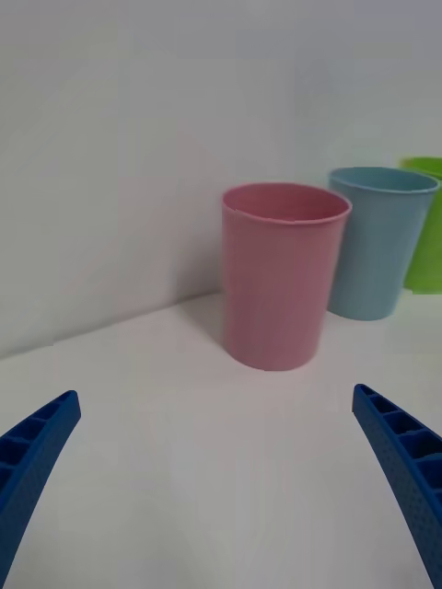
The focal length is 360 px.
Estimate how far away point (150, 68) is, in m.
0.460
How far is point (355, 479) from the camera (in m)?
0.355
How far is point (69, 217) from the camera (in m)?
0.489
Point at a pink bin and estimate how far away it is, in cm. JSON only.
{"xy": [280, 260], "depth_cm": 41.5}
